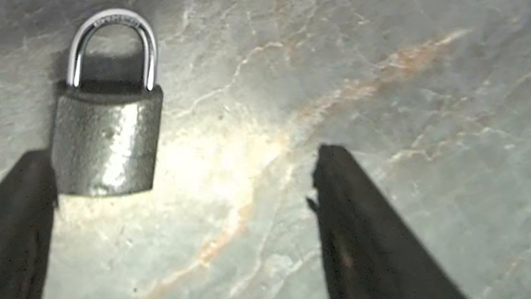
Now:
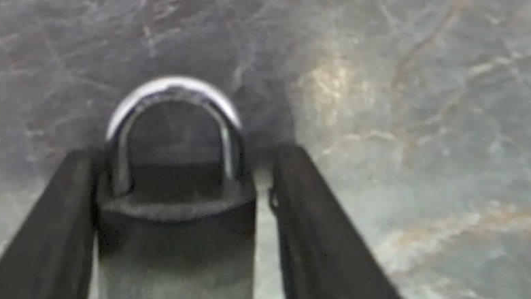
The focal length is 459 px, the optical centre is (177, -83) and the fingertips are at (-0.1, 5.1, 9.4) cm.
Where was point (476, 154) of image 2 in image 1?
[330, 48]
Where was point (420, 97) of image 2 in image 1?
[292, 16]
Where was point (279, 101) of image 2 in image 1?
[212, 31]
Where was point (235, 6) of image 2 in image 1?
out of view
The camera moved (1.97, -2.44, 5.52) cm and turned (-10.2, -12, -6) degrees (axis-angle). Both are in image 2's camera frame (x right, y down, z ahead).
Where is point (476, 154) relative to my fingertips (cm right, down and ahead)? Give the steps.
Match in image 1: (330, 48)
Lens distortion: small
Without the rotation = (330, 48) rotated by (10.2, 12, 6) degrees = (426, -8)
Disparity in y = -8 - 154 = -162 px
Pixels from centre = -8 - (-83) = 75 px
Depth = (focal length * move down - pixels from centre * move ahead) / disparity = (459 * (-2.44) - 75 * 5.52) / (-162) = (-1119.96 - 414) / (-162) = -1533.96 / (-162) = 9.5 cm
Right of the camera ≈ 6.2 cm
Down from the camera ≈ 4.6 cm
From the fingertips = (right, down, depth) - fingertips = (6.2, 4.6, 9.5) - (-0.1, 5.1, 9.4) = (6.3, -0.5, 0.1) cm
Between the fingers? no
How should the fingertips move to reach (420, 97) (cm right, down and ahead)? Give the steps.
Match in image 1: (292, 16)
Lens distortion: small
Without the rotation = (292, 16) rotated by (10.2, 12, 6) degrees = (389, -46)
Disparity in y = -46 - 97 = -143 px
Pixels from centre = -46 - (-83) = 37 px
Depth = (focal length * move down - pixels from centre * move ahead) / disparity = (459 * (-2.44) - 37 * 5.52) / (-143) = (-1119.96 - 204.24) / (-143) = -1324.2 / (-143) = 9.3 cm
Right of the camera ≈ 4.9 cm
Down from the camera ≈ 3.4 cm
From the fingertips = (right, down, depth) - fingertips = (4.9, 3.4, 9.3) - (-0.1, 5.1, 9.4) = (5.0, -1.7, -0.1) cm
Between the fingers? maybe
